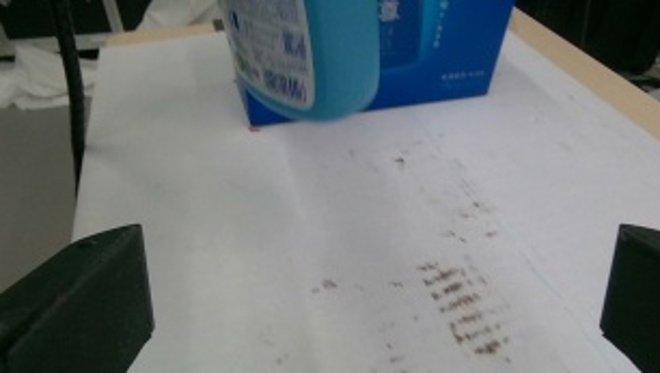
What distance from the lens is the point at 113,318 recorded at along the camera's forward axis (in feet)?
0.255

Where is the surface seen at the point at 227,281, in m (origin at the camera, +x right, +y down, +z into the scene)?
(-0.066, 0.062, 0.301)

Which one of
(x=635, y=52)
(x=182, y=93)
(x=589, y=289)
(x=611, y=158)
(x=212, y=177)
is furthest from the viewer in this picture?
(x=635, y=52)

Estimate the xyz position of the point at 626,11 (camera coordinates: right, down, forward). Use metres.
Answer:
(1.094, -0.643, 1.746)

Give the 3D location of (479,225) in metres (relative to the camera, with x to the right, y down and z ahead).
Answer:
(0.110, 0.029, 0.342)

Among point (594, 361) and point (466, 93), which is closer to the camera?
point (594, 361)

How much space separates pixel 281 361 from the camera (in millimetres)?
258

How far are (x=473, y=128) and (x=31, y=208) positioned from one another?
1.271 m

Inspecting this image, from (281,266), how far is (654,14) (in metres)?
1.957

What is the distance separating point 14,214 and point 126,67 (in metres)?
0.995

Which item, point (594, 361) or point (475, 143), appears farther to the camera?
point (475, 143)

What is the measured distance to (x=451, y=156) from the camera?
0.406m

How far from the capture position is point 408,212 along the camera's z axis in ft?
1.155

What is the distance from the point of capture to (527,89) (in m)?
0.499

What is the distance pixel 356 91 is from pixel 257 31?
0.050 m

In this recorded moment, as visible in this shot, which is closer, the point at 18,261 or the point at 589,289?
the point at 589,289

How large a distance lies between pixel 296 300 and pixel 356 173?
13.3cm

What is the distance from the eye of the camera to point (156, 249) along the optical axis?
320 millimetres

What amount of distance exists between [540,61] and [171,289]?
0.479 meters

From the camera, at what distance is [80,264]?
75mm

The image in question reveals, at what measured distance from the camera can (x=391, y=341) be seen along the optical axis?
0.881 feet

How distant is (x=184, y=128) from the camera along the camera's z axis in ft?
1.414

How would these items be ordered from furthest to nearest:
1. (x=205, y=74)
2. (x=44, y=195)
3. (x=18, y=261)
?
(x=44, y=195) > (x=18, y=261) > (x=205, y=74)
